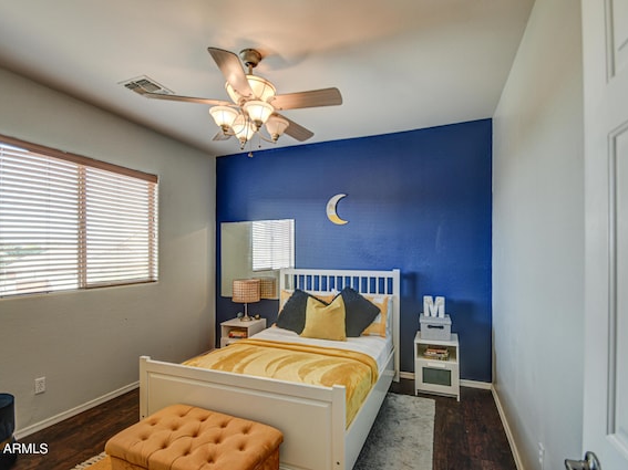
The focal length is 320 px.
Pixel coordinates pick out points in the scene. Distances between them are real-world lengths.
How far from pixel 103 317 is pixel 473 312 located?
11.8 feet

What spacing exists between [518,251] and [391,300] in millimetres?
1551

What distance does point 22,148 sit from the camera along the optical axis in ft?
8.15

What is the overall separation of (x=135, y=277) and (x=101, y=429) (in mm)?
1387

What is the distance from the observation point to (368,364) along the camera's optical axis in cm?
241

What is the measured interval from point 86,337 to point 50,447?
2.71 ft

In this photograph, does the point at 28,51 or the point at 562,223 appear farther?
the point at 28,51

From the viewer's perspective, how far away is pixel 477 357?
317cm

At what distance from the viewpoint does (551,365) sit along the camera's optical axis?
4.70ft

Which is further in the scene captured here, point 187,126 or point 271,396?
point 187,126

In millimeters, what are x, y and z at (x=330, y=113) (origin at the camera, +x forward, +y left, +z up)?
(3057, -166, 1180)

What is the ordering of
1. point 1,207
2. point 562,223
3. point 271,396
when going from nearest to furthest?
point 562,223
point 271,396
point 1,207

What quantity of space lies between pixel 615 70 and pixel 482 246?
279 cm

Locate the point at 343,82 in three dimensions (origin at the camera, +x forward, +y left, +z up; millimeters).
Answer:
(2465, -238, 1195)

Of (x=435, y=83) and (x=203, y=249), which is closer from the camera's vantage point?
(x=435, y=83)

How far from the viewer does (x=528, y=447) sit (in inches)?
70.4

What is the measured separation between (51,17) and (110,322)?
2.44 m

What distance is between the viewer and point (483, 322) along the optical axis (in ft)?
10.4

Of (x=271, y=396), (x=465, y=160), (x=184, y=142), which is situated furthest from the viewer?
(x=184, y=142)

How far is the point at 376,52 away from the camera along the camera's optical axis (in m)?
2.08

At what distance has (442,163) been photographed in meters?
3.36

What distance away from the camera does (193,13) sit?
5.78 ft

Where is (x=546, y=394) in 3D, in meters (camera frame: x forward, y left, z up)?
(1.49, -1.13, -0.77)
